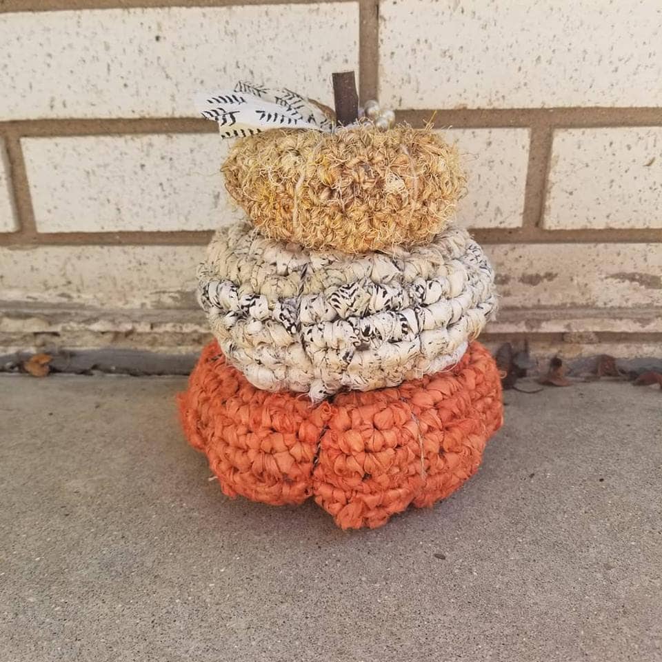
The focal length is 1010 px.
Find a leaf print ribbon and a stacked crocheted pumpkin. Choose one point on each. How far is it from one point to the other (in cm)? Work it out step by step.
Leaf print ribbon: at (261, 109), depth ≈ 52.2 cm
Stacked crocheted pumpkin: at (342, 318), depth ≈ 52.2 cm
Difference across the image ≈ 11.6 cm
Depth difference = 52.2 - 52.2 = 0.0 cm
Total distance = √(difference across the image² + depth difference²) = √(11.6² + 0.0²) = 11.6 cm
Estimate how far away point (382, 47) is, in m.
0.649
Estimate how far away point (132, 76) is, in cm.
66.2
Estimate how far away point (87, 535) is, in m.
0.559
